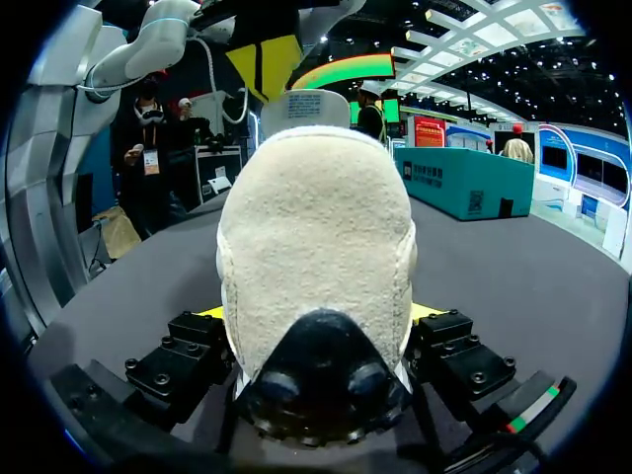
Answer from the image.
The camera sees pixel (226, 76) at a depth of 3966 millimetres.
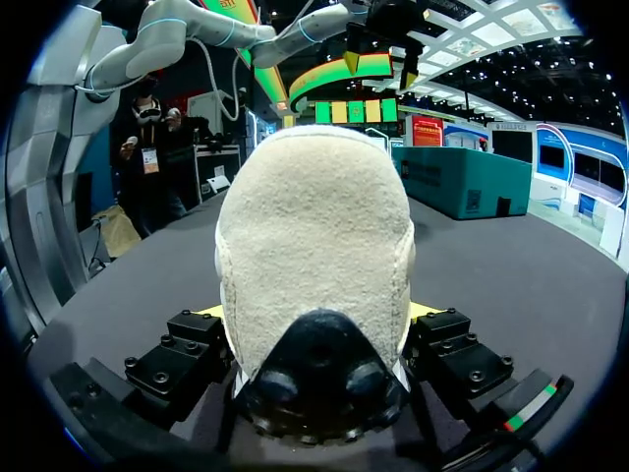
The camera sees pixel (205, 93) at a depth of 4020 millimetres.
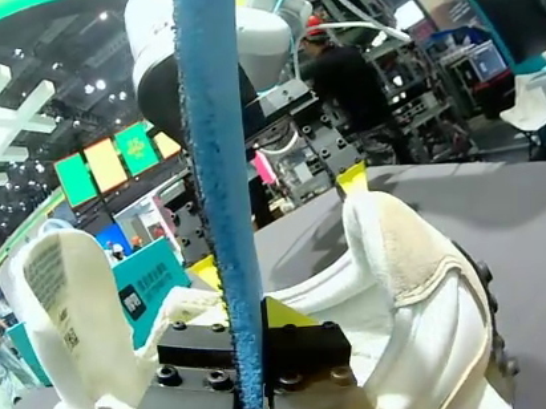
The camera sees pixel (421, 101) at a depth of 2262 millimetres.
